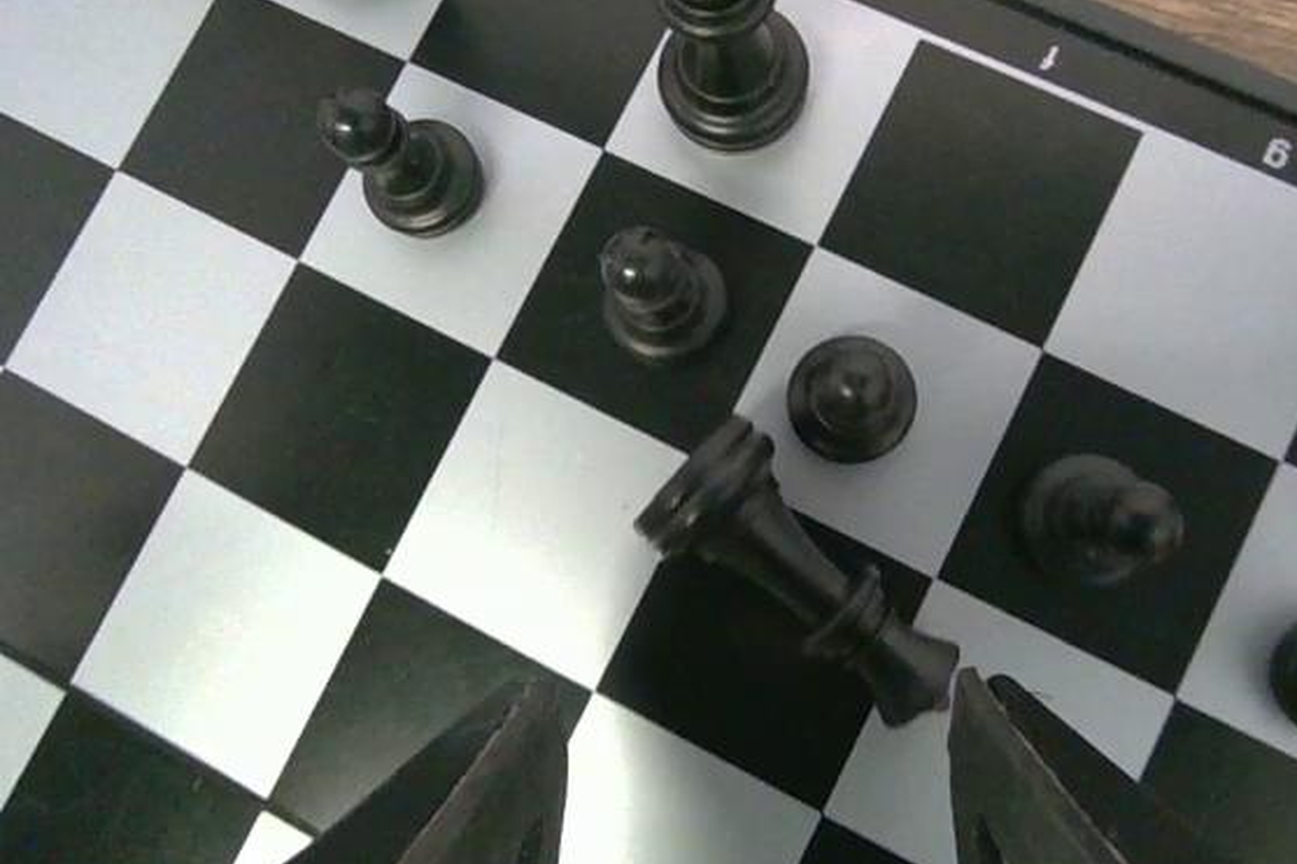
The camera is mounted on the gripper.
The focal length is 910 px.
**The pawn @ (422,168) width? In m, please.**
0.013 meters

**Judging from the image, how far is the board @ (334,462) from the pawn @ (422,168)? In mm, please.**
40 millimeters

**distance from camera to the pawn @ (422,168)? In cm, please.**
11.3 centimeters

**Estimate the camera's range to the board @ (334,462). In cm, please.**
12.0 centimeters

